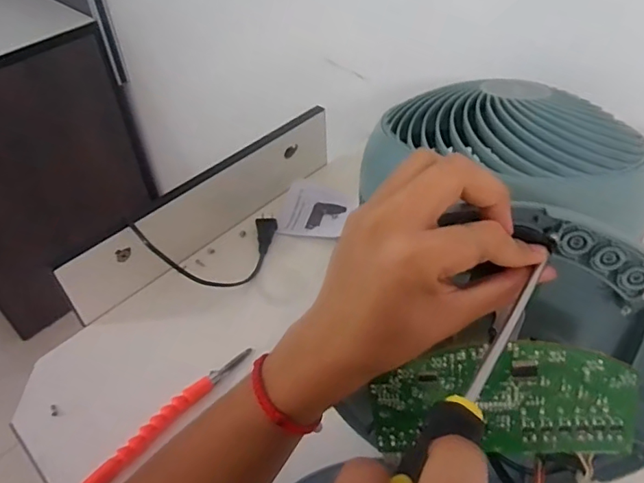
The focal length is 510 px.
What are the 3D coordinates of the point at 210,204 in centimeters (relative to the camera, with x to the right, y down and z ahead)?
(-13.4, -4.5, 61.1)

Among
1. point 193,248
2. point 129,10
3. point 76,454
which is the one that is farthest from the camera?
point 129,10

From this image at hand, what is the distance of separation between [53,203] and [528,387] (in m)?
1.375

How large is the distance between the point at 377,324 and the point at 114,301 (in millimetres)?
395

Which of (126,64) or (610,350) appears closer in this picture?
(610,350)

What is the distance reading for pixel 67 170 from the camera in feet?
4.376

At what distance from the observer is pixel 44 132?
1237mm

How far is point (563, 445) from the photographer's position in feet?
1.006

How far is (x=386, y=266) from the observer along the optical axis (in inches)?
9.97

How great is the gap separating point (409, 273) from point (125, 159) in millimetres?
1335

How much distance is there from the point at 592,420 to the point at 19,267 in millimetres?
1476

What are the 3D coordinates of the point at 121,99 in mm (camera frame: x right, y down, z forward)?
(-487, -343, 1223)

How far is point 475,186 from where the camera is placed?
261mm

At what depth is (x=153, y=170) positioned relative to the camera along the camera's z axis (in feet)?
4.278

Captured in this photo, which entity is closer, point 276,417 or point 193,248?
point 276,417

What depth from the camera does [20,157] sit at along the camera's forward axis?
1.234 m

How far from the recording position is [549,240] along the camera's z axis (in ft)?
0.978

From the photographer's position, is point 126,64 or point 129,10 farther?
point 126,64

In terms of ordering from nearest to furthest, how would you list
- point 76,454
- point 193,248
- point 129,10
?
point 76,454, point 193,248, point 129,10

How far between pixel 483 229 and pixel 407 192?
0.041 meters

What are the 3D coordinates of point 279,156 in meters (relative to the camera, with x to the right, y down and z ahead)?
(-0.056, -0.111, 0.669)

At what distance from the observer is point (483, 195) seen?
264mm

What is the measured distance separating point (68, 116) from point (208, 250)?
2.828ft
